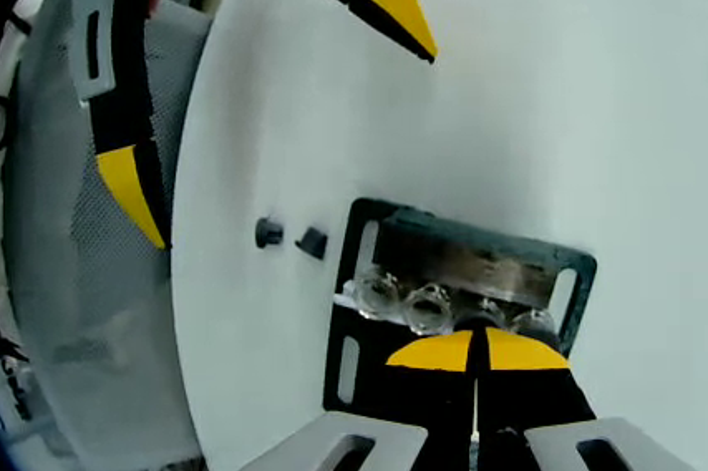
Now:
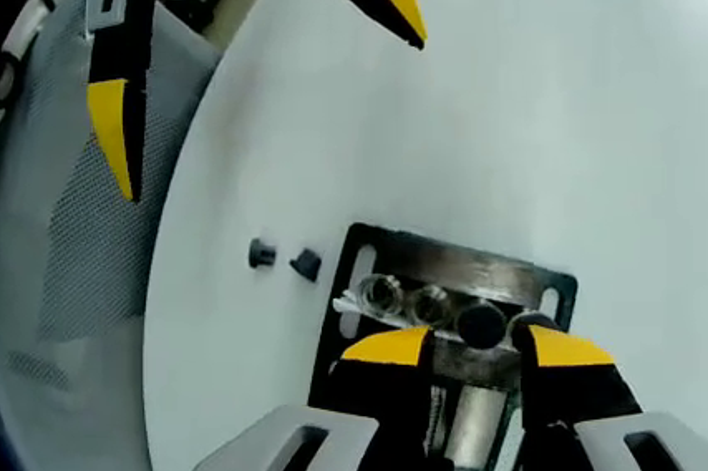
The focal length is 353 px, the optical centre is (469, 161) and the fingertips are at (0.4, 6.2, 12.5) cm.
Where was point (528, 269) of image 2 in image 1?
[537, 263]
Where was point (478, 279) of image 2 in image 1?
[482, 277]
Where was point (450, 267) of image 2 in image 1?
[453, 263]
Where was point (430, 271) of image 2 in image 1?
[432, 267]
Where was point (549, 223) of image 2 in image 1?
[570, 197]
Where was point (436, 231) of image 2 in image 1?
[445, 208]
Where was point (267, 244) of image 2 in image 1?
[274, 223]
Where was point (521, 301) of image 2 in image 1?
[527, 300]
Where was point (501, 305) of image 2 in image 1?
[506, 303]
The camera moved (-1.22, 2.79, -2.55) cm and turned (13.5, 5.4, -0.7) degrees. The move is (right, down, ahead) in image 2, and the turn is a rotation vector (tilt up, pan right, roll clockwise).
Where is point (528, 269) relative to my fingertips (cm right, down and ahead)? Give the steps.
In image 1: (537, 263)
Lens distortion: small
Corrected for the turn = (537, 263) rotated by (-13.5, -5.4, 0.7) degrees = (506, 360)
Parallax in y = 360 − 269 = 91 px
Pixels from centre = 360 − 161 = 199 px
Depth = (focal length × move down − pixels from centre × move ahead) / parallax = (353 × 2.79 − 199 × (-2.55)) / 91 = (984.87 − (-507.45)) / 91 = 1492.32 / 91 = 16.4 cm
Right of the camera ≈ 2.8 cm
Down from the camera ≈ 5.3 cm
Offset = (right, down, depth) − fingertips = (2.8, 5.3, 16.4) − (0.4, 6.2, 12.5) = (2.4, -0.9, 3.9) cm
Between the fingers? no
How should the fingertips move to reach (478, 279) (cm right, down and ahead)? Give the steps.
In image 1: (482, 277)
Lens distortion: small
Corrected for the turn = (482, 277) rotated by (-13.5, -5.4, 0.7) degrees = (446, 379)
Parallax in y = 379 − 279 = 100 px
Pixels from centre = 379 − 161 = 218 px
Depth = (focal length × move down − pixels from centre × move ahead) / parallax = (353 × 2.79 − 218 × (-2.55)) / 100 = (984.87 − (-555.9)) / 100 = 1540.77 / 100 = 15.4 cm
Right of the camera ≈ 0.4 cm
Down from the camera ≈ 5.4 cm
Offset = (right, down, depth) − fingertips = (0.4, 5.4, 15.4) − (0.4, 6.2, 12.5) = (0.0, -0.8, 2.9) cm
Between the fingers? no
